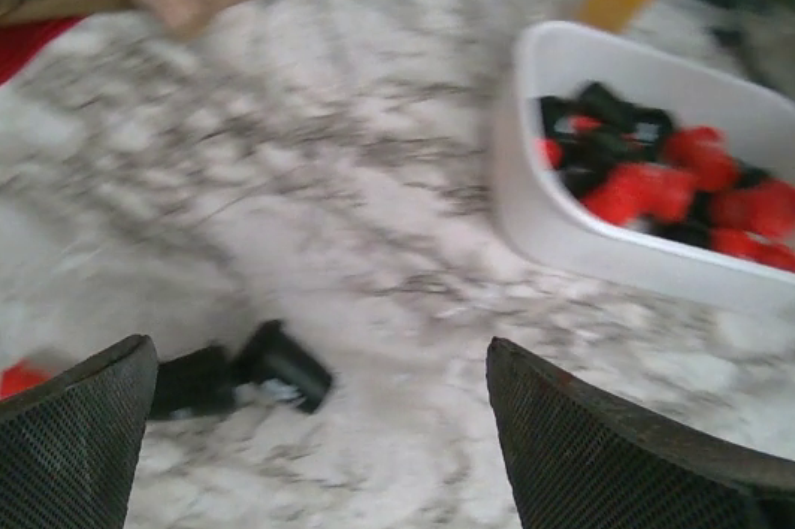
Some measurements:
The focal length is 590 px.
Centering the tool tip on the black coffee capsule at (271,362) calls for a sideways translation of 1.7 cm to the left.
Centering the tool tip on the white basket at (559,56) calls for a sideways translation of 16.4 cm to the right.
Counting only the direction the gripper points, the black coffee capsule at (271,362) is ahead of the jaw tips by 5.4 cm.
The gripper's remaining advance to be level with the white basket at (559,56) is 28.3 cm.
